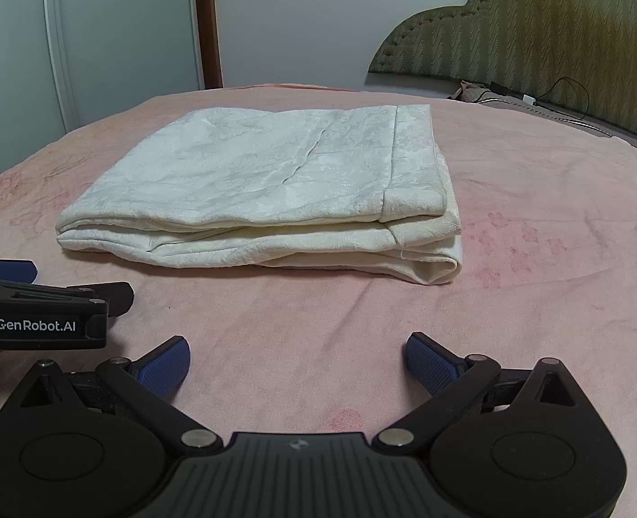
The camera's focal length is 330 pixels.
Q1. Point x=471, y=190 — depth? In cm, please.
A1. 28.1 cm

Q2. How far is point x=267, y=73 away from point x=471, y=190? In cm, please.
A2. 144.8 cm

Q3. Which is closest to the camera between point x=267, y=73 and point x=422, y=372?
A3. point x=422, y=372

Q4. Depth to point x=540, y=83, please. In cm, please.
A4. 100.7 cm

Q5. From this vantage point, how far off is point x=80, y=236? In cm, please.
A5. 19.3 cm

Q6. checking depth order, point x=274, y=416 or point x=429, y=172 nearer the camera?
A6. point x=274, y=416

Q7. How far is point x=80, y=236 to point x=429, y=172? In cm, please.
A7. 24.3 cm

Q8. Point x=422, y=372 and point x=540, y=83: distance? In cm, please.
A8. 147.2 cm

